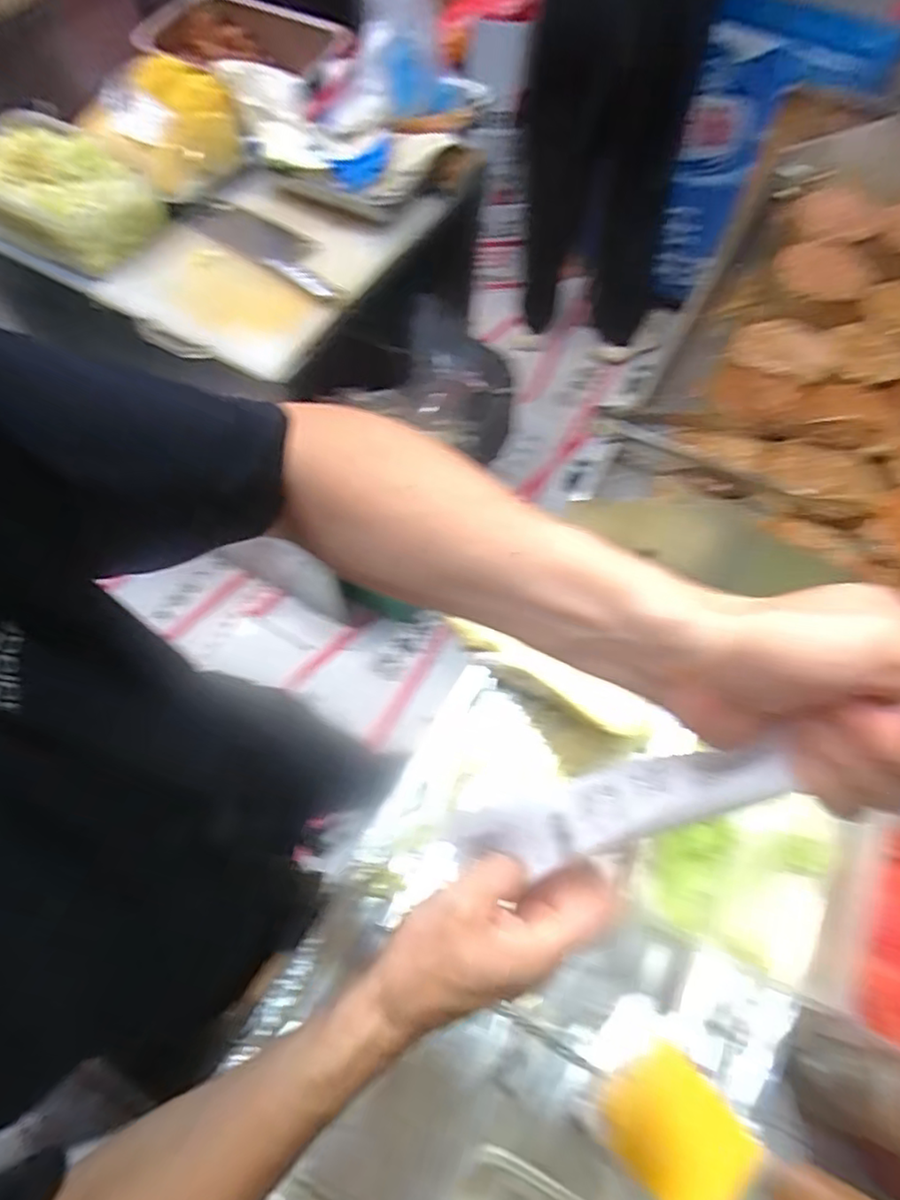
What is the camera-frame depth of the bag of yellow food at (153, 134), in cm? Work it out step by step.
Edges: (117, 74), (232, 173)
True size across the view ~ 22.9 cm
Size in the image = sqrt((232 - 117)**2 + (173 - 74)**2) = 152 px
Focal length ~ 640 px
Depth = focal length * true size / size in the image = 640 * 22.9 / 152 = 96.4 cm
